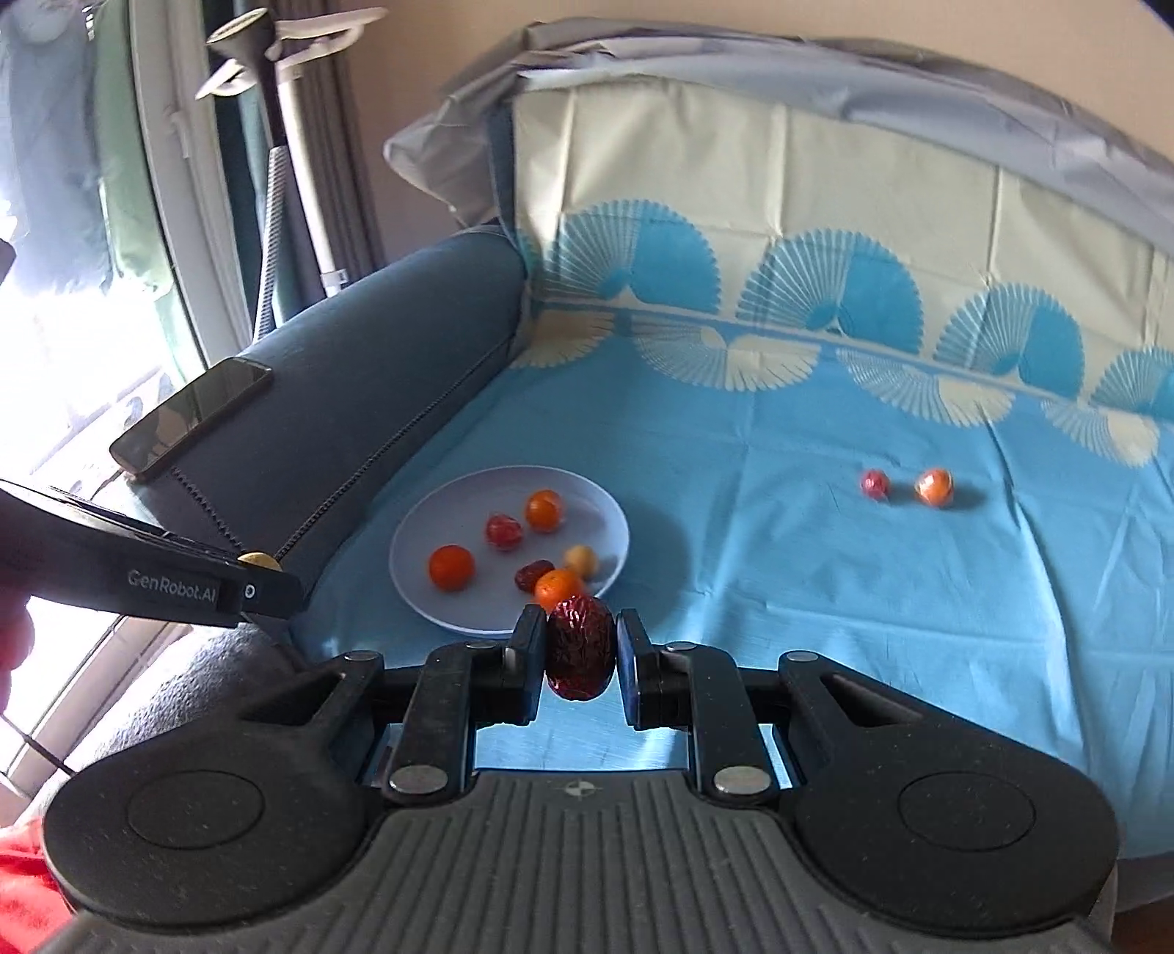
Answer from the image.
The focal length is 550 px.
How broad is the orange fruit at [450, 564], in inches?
roughly 1.5 inches
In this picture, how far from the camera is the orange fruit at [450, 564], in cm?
roughly 42.8 centimetres
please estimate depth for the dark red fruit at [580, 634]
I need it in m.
roughly 0.126 metres
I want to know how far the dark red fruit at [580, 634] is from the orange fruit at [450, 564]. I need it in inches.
roughly 12.7 inches
